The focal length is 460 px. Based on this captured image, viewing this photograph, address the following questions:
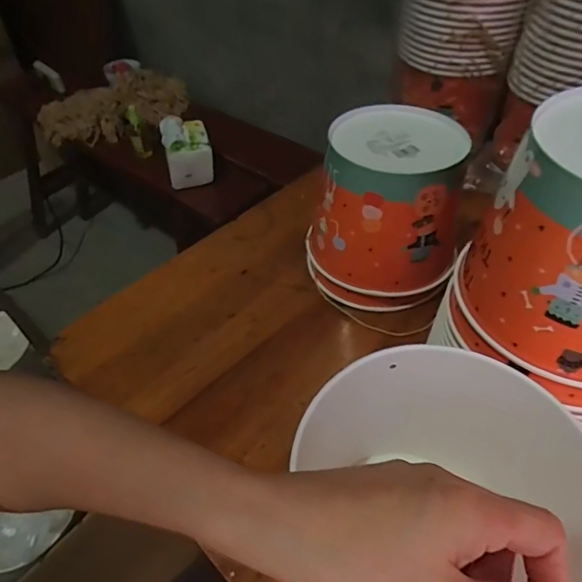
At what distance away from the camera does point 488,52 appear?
1.802 feet

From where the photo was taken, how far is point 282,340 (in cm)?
47.2

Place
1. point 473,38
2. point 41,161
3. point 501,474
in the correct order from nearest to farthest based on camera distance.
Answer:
point 501,474 < point 473,38 < point 41,161

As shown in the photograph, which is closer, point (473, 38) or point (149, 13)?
point (473, 38)

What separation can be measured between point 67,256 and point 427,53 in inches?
51.32

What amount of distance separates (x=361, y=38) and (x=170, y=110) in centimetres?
50.7

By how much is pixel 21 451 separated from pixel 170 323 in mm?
260

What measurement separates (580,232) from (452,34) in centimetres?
39.5

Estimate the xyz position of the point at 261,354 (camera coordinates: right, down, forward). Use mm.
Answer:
(-29, 64, 464)

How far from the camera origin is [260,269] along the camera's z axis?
538 mm

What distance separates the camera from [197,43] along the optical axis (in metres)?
1.234

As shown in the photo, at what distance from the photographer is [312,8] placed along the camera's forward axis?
1068 millimetres

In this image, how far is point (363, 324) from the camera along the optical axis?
0.483 meters

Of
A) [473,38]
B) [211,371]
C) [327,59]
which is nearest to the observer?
[211,371]

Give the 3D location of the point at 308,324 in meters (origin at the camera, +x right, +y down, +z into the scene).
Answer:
(0.018, 0.035, 0.482)

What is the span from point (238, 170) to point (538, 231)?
0.805 meters

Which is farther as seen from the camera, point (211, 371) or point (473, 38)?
point (473, 38)

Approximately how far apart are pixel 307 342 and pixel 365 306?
0.077 meters

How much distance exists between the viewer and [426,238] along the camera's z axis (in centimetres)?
43.7

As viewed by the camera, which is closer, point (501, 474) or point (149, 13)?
point (501, 474)

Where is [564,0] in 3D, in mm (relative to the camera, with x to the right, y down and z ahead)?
(269, -286, 455)

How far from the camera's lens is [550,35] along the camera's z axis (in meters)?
0.481

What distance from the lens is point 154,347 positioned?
0.464 m
